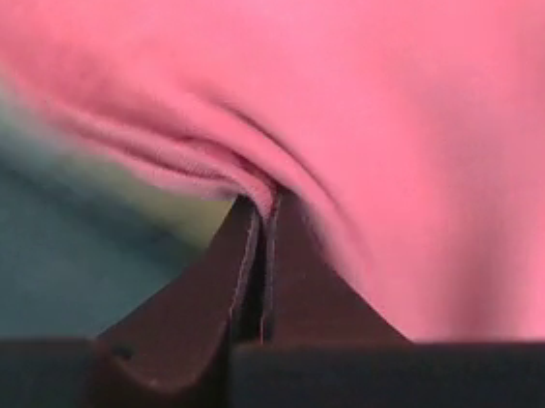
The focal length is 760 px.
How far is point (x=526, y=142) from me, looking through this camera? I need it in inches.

I'd say 6 in.

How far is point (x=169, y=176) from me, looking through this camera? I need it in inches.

I'd say 6 in.

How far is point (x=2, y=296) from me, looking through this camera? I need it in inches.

I'd say 7 in.

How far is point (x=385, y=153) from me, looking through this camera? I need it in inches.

I'd say 6 in.

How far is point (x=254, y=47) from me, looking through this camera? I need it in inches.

I'd say 6 in.

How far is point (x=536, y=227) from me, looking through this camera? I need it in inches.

I'd say 6 in.

